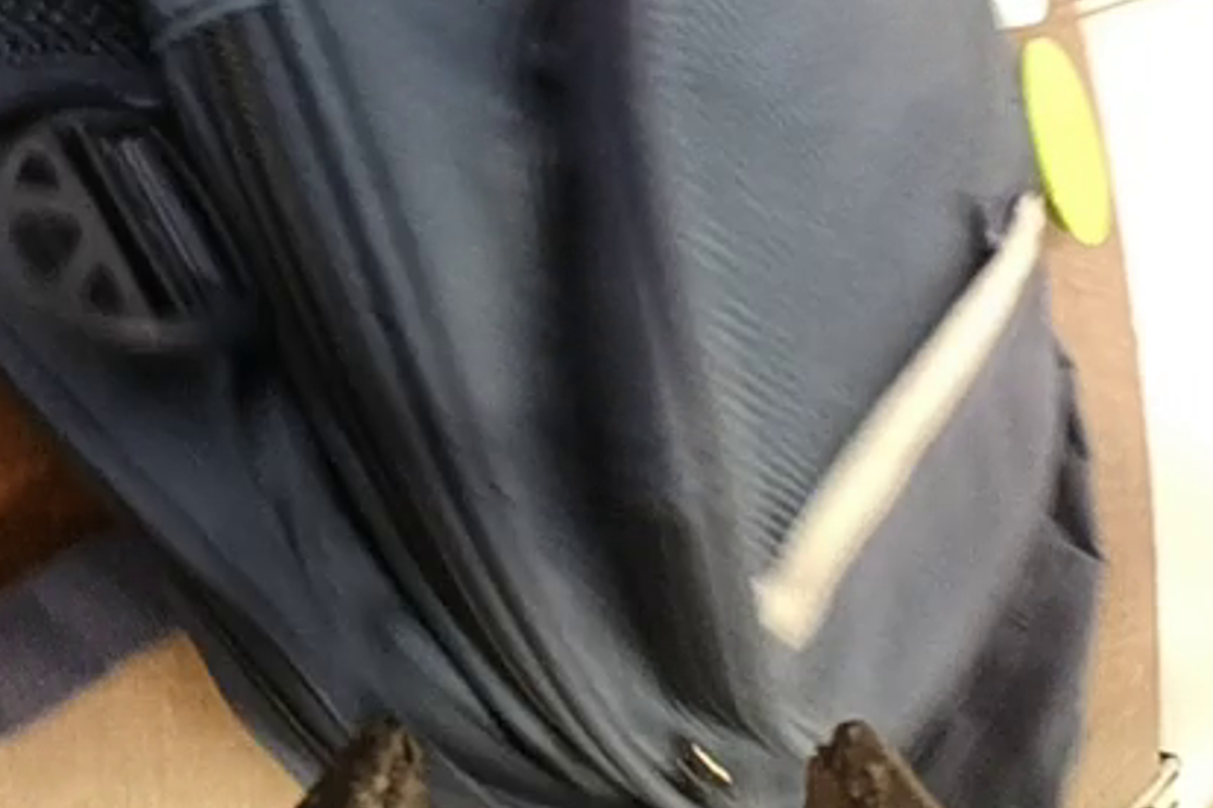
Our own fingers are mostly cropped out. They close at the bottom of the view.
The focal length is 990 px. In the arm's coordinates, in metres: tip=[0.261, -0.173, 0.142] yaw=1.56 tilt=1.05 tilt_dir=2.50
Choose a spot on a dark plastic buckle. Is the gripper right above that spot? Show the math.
Dark plastic buckle: pixel (104, 232)
Spot straight below the gripper: (163, 663)
Offset right in the image ≈ -0.044 m
Offset up in the image ≈ 0.063 m
Image right, in the arm's axes = (cos(yaw), sin(yaw)) = (cos(1.56), sin(1.56)) = (0.011, 1.000)
Image up, in the arm's axes = (-sin(yaw), cos(yaw)) = (-1.000, 0.011)
Move = offset right × image right + offset up × image up = -0.044 × (0.011, 1.000) + 0.063 × (-1.000, 0.011) = (-0.063, -0.043) m
Goal = tip + move = (0.261, -0.173) + (-0.063, -0.043) = (0.198, -0.216) m
Distance to move = √((-0.063)² + (-0.043)²) = 0.076 m
Lined up (within 0.02 m)? 0.076 ≥ 0.02, so no
